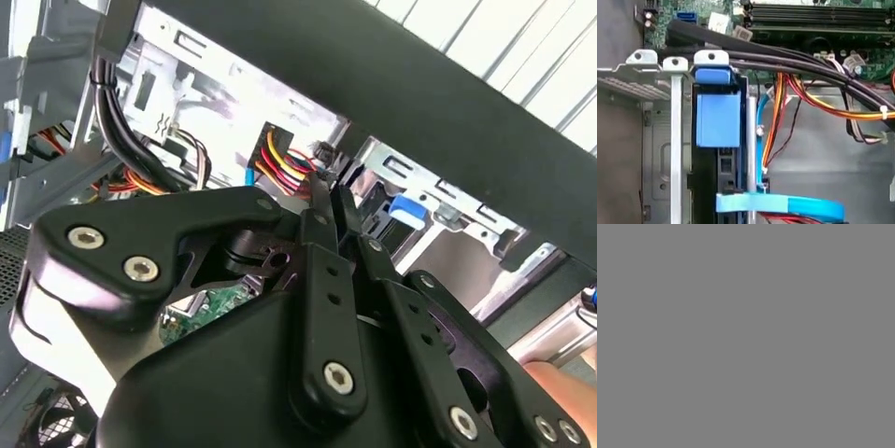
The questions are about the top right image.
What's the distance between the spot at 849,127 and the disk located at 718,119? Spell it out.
Fourteen centimetres
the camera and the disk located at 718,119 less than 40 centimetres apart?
Yes
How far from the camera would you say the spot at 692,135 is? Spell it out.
Eighteen centimetres
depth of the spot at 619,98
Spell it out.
Twenty-seven centimetres
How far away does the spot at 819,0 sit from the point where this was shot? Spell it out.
Thirty-two centimetres
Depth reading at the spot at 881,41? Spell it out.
Thirty centimetres
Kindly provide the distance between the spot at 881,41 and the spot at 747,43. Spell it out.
Fourteen centimetres
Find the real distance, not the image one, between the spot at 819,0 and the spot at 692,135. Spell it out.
Twenty-one centimetres
